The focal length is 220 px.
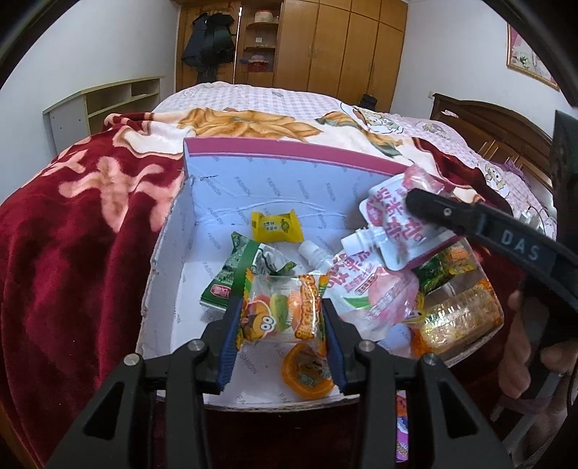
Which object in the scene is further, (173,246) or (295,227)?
(295,227)

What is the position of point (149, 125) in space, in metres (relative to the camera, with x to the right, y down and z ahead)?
(-0.322, -0.301, 0.417)

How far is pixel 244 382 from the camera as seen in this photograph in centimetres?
12.1

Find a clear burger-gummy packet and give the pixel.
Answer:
(285, 308)

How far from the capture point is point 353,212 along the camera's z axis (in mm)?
220

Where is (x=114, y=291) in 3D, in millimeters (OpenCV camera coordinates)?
(-119, 33, 126)

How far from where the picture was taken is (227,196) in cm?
19.1

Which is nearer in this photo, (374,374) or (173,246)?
(374,374)

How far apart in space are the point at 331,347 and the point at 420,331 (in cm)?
11.0

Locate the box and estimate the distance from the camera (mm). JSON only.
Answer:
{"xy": [289, 169], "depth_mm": 175}

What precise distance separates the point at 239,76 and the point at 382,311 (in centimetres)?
324.8

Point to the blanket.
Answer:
[72,235]

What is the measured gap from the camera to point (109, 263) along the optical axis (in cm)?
14.3

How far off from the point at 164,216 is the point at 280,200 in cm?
11.8

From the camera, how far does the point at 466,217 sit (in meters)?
0.09

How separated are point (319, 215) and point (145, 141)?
39.0cm

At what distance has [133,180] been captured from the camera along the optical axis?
0.25 m

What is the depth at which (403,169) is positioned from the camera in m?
0.17

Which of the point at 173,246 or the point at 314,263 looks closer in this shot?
the point at 173,246

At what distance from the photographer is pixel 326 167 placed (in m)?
0.17
